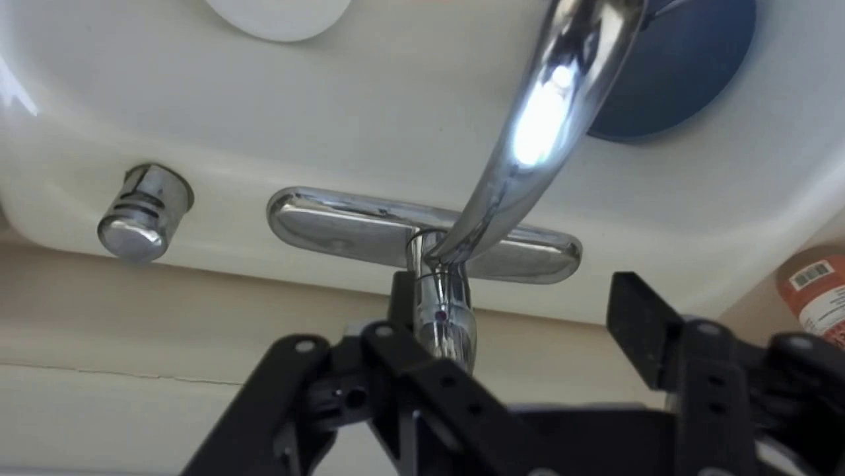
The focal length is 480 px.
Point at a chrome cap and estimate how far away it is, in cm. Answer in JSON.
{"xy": [146, 211], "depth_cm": 30.6}
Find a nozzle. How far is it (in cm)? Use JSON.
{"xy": [538, 135], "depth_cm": 16.2}
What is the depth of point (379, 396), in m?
0.118
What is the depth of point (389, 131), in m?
0.417
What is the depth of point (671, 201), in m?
0.429
